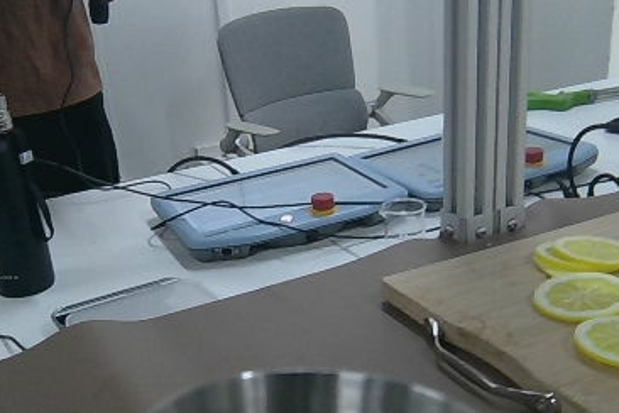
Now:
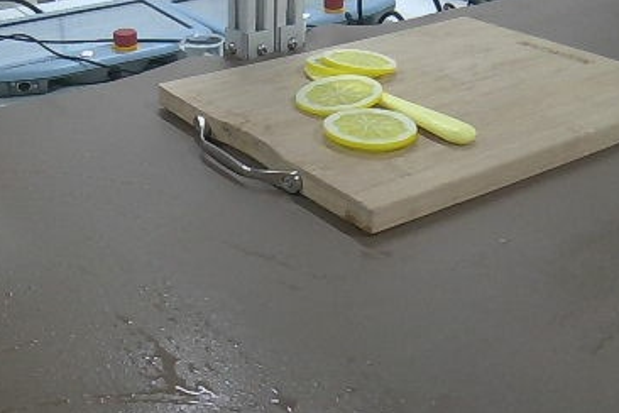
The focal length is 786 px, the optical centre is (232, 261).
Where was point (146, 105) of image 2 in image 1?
[367, 297]
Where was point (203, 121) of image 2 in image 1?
[436, 324]
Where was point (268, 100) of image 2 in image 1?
[503, 299]
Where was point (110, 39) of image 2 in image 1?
[308, 203]
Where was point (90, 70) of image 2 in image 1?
[289, 234]
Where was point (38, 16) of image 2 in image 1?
[234, 177]
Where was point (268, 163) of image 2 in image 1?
[516, 378]
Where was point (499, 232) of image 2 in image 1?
out of view
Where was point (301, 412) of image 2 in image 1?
out of view
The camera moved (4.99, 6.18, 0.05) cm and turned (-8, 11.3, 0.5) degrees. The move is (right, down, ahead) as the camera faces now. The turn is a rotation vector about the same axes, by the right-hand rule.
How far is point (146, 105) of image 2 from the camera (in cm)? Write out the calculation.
In image 1: (367, 297)
Lens distortion: small
With the camera's turn undone = (367, 297) rotated by (8, -11.3, -0.5) degrees = (210, 186)
Disparity in y = 186 - 105 = 81 px
Pixels from centre = 186 - 261 = -75 px
Depth = (focal length * move down - pixels from centre * move ahead) / disparity = (786 * 6.18 - (-75) * 0.05) / 81 = (4857.48 - (-3.75)) / 81 = 4861.23 / 81 = 60.0 cm
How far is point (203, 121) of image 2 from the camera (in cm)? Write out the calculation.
In image 1: (436, 324)
Lens distortion: small
With the camera's turn undone = (436, 324) rotated by (8, -11.3, -0.5) degrees = (276, 212)
Disparity in y = 212 - 121 = 91 px
Pixels from centre = 212 - 261 = -49 px
Depth = (focal length * move down - pixels from centre * move ahead) / disparity = (786 * 6.18 - (-49) * 0.05) / 91 = (4857.48 - (-2.45)) / 91 = 4859.93 / 91 = 53.4 cm
